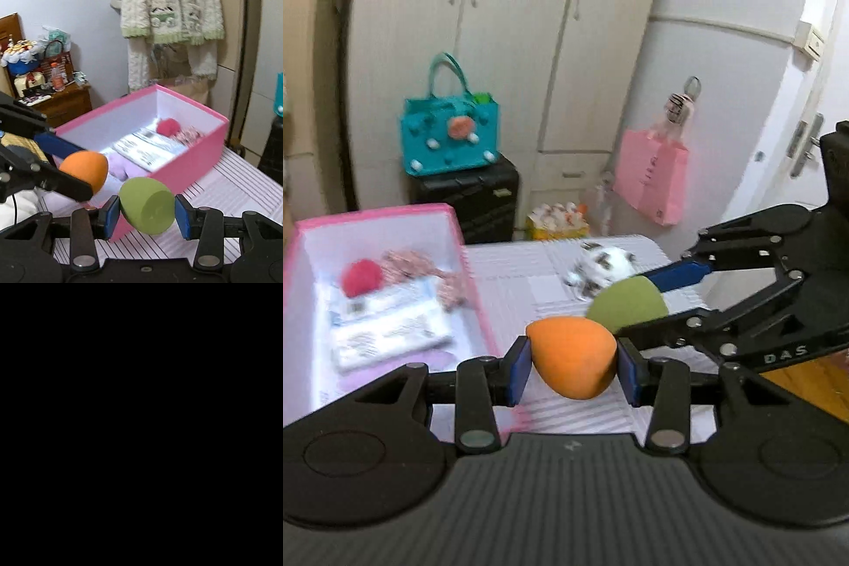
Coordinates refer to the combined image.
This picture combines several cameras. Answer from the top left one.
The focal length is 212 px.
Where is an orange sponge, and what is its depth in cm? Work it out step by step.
Location: (85, 169)
Opposite edges: (70, 154), (105, 180)
Apparent span = √((105 − 70)² + (180 − 154)²) = 44 px
True span ≈ 3.6 cm
Distance from the camera = focal length × true span / apparent span = 212 × 3.6 / 44 = 17.3 cm
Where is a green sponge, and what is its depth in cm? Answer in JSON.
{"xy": [147, 205], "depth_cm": 13.4}
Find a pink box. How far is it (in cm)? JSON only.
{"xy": [191, 152], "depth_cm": 32.7}
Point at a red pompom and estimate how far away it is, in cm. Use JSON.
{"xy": [168, 126], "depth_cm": 45.2}
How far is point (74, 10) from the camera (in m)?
1.148
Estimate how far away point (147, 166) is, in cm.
36.0
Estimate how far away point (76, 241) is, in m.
0.069
